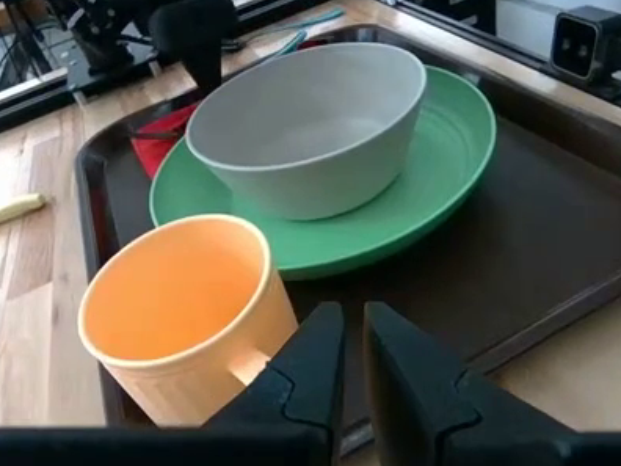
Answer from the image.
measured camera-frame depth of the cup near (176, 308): 26 centimeters
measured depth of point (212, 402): 20 centimeters
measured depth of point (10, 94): 73 centimeters
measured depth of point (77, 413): 30 centimeters
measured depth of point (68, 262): 42 centimeters
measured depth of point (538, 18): 242 centimeters
